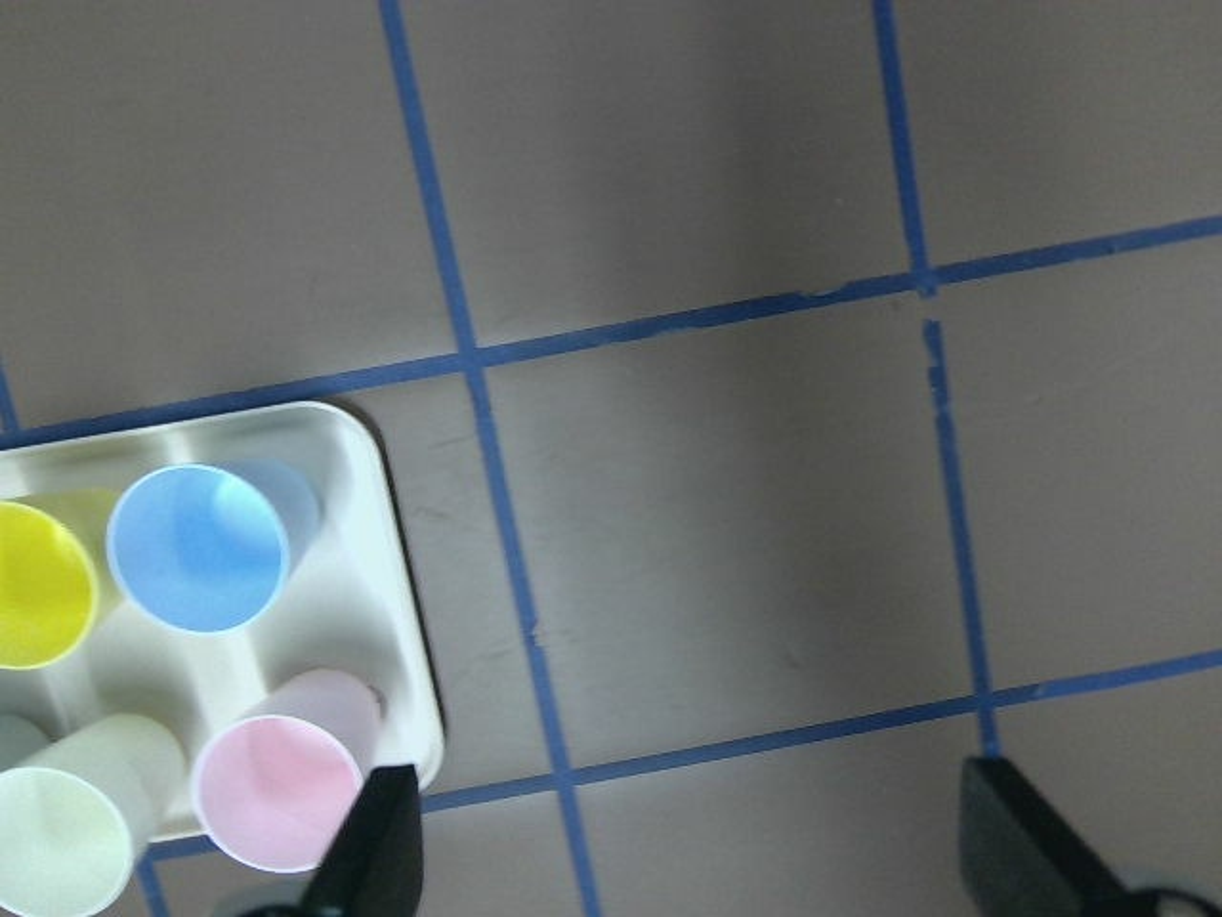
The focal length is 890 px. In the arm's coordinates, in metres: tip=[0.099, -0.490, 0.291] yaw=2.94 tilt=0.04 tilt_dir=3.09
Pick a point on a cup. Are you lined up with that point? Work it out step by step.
Cup: pixel (277, 782)
Going straight down, the gripper lands at: (623, 505)
Offset right in the image ~ -0.170 m
Offset up in the image ~ -0.118 m
Image right, in the arm's axes = (cos(yaw), sin(yaw)) = (cos(2.94), sin(2.94)) = (-0.980, 0.200)
Image up, in the arm's axes = (-sin(yaw), cos(yaw)) = (-0.200, -0.980)
Move = offset right * image right + offset up * image up = -0.170 * (-0.980, 0.200) + (-0.118) * (-0.200, -0.980) = (0.190, 0.082) m
New position = tip + move = (0.099, -0.490) + (0.190, 0.082) = (0.289, -0.408) m
Length of the move = sqrt(0.190**2 + 0.082**2) = 0.207 m
Lined up (within 0.02 m)? 0.207 >= 0.02, so no
